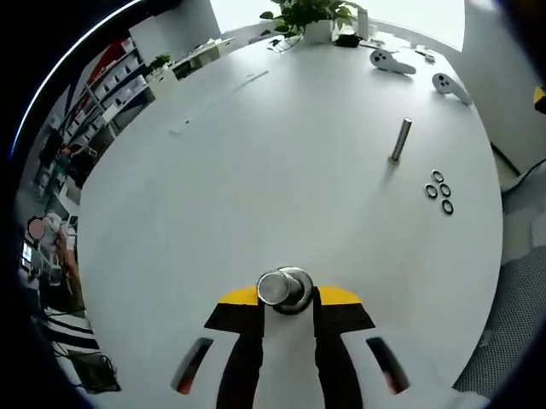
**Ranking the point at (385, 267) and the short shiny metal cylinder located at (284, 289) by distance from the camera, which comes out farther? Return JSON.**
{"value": "point at (385, 267)"}

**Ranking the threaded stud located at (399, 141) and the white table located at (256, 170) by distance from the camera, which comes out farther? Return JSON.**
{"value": "white table"}

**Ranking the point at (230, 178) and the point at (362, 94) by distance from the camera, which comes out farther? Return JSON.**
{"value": "point at (362, 94)"}

